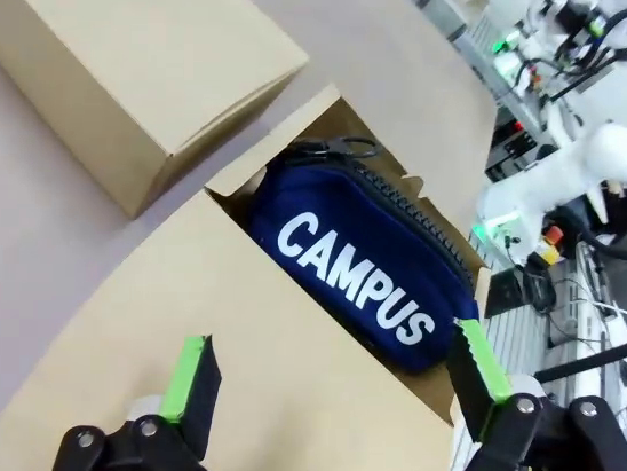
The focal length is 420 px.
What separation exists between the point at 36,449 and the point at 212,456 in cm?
8.8

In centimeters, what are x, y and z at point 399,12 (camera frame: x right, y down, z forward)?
(18.2, -46.9, 77.4)

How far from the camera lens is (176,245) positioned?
0.672 feet

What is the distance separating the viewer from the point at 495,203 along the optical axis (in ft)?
2.818

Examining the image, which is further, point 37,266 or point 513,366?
point 513,366

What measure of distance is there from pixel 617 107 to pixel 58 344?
3343mm

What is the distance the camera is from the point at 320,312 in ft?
0.811

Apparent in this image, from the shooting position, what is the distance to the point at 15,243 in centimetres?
22.2

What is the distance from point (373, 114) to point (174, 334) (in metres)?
0.430

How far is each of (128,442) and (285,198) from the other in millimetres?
217

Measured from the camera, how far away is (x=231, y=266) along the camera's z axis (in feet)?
0.726

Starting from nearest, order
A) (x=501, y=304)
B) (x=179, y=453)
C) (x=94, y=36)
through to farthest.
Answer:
(x=179, y=453) < (x=94, y=36) < (x=501, y=304)

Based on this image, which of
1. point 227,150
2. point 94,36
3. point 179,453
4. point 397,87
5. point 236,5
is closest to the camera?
point 179,453

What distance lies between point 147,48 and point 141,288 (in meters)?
0.157

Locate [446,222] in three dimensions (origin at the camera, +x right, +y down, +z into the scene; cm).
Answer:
(13.0, -1.2, 39.0)

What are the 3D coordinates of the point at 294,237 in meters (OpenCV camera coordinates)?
(-0.014, 0.002, 0.301)

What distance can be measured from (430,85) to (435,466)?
63.4 cm

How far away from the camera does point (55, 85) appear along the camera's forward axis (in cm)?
22.8

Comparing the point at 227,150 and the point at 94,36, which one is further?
the point at 227,150

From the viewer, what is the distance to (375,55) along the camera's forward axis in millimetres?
613

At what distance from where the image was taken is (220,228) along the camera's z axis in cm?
22.6

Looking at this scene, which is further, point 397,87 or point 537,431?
point 397,87

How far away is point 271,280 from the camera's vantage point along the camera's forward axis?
0.235 meters
